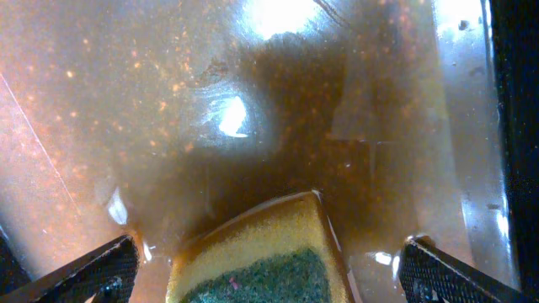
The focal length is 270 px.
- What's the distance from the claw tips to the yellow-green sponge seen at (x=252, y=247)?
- 1.5 centimetres
